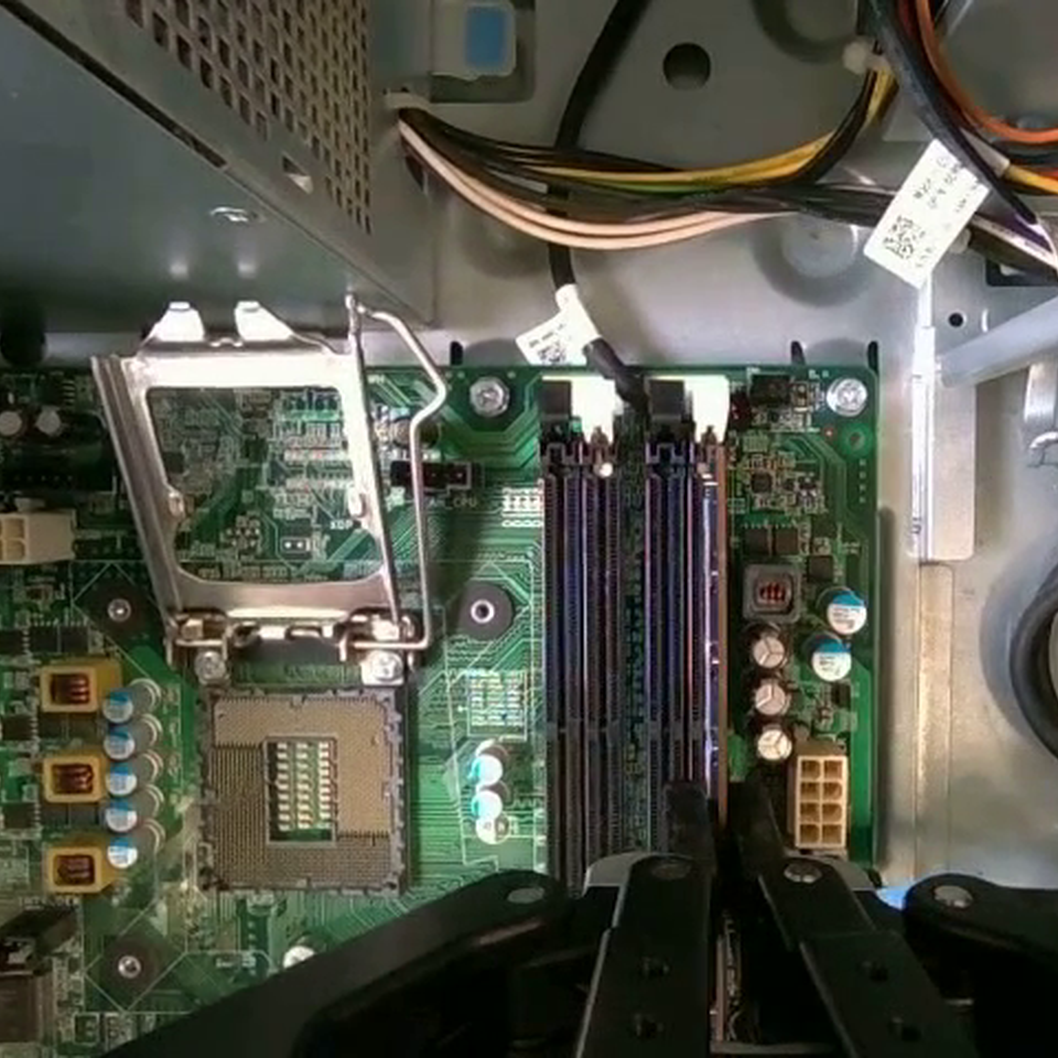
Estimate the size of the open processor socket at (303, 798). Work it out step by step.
Physical size ≈ 4.1 cm
Opposite edges: (303, 693), (303, 887)
Size in the image = 887 - 693 = 194 px
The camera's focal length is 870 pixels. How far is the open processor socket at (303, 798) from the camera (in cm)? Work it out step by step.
Distance = focal length · physical size / size in the image = 870 · 4.1 / 194 = 18.4 cm
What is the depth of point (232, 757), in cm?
17.7
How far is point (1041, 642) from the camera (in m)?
0.188
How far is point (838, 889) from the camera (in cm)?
11.3
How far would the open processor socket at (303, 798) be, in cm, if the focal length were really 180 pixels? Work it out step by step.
Distance = focal length · physical size / size in the image = 180 · 4.1 / 194 = 3.8 cm
